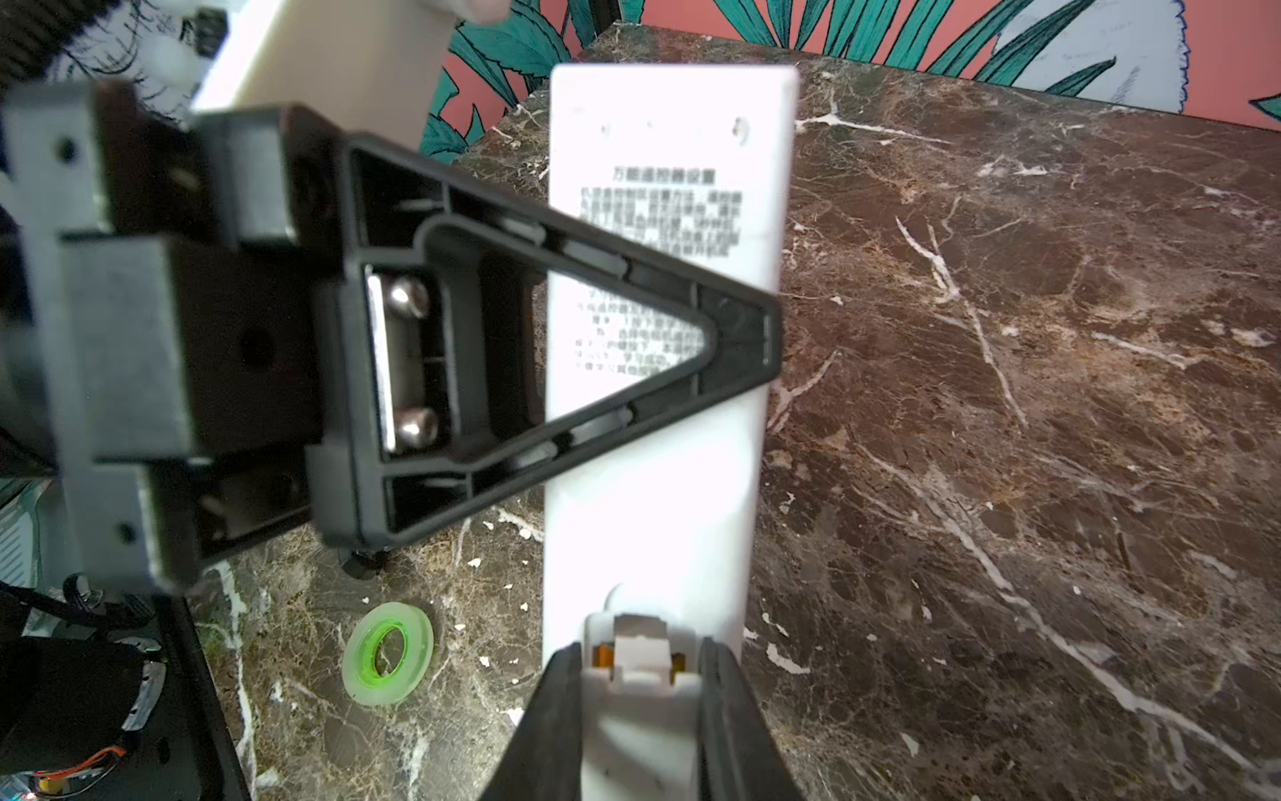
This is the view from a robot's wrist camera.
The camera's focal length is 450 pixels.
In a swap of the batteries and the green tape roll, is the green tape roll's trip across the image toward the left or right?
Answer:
right
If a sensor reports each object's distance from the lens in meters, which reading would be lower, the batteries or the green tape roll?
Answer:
the batteries
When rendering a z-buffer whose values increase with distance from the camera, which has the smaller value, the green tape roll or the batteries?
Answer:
the batteries
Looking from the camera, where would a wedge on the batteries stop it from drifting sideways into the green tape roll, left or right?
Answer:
left
